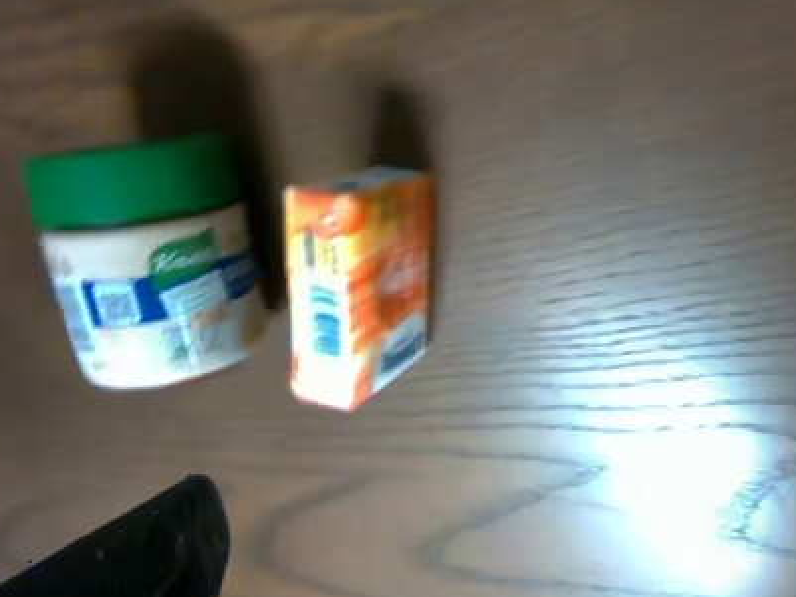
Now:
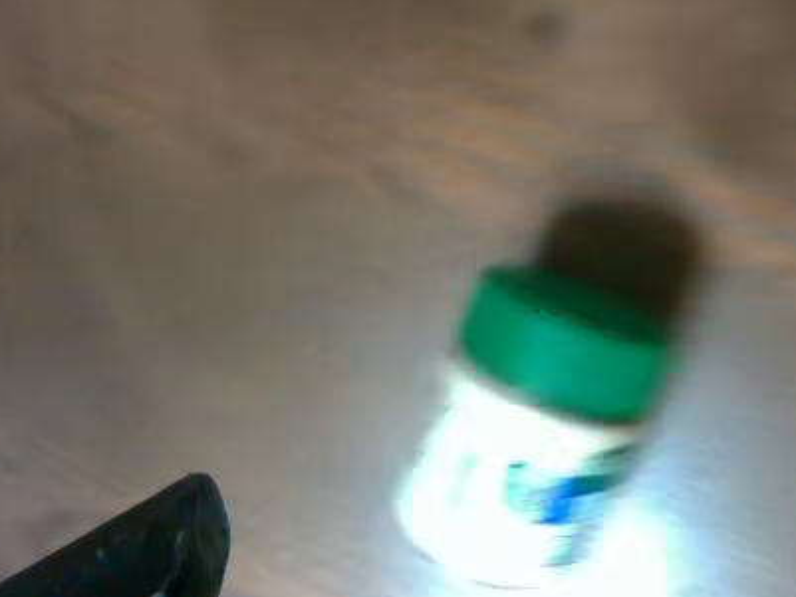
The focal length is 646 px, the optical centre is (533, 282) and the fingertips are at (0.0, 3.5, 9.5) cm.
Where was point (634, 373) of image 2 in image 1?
[168, 166]
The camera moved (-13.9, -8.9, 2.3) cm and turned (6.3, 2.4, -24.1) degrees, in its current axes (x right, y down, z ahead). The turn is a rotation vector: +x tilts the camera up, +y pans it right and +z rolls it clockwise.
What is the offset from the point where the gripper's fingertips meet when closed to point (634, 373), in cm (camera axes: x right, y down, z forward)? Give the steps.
Same point in image 1: (168, 166)
Lens distortion: small
Without the rotation = (168, 166) rotated by (-6.3, -2.4, 24.1) degrees = (207, 91)
Parallax in x = 207 − 634 = -427 px
Pixels from centre = 207 − 533 = -326 px
Depth = (focal length × move right − pixels from centre × move ahead) / parallax = (646 × (-13.9) − (-326) × 2.3) / (-427) = (-8979.4 − (-749.8)) / (-427) = -8229.6 / (-427) = 19.3 cm
Right of the camera = (x − centre x) × depth / focal length = (634 − 533) × 19.3 / 646 = 3.0 cm
Down from the camera = (y − centre y) × depth / focal length = (373 − 282) × 19.3 / 646 = 2.7 cm
From the fingertips = (right, down, depth) − fingertips = (3.0, 2.7, 19.3) − (0.0, 3.5, 9.5) = (3.0, -0.8, 9.8) cm
Between the fingers? no
